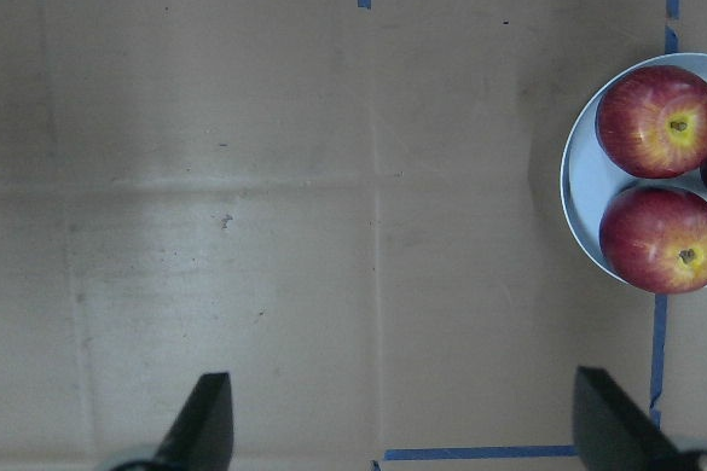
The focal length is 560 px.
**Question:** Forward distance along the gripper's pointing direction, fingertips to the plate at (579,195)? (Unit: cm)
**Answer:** 28

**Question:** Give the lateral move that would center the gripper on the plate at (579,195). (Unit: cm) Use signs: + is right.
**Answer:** +16

